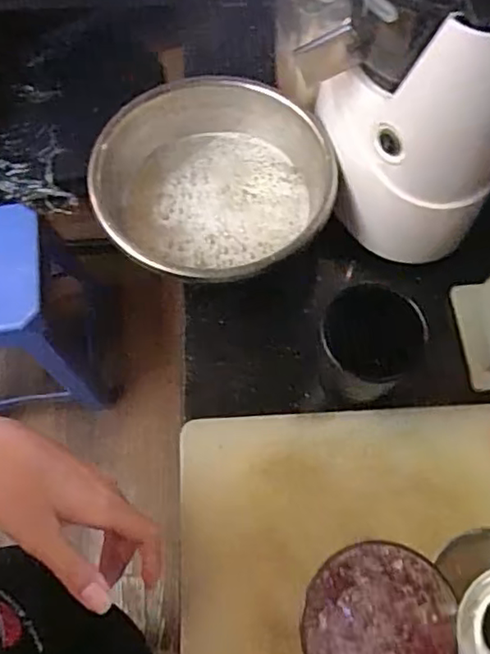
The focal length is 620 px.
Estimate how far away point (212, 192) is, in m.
0.545
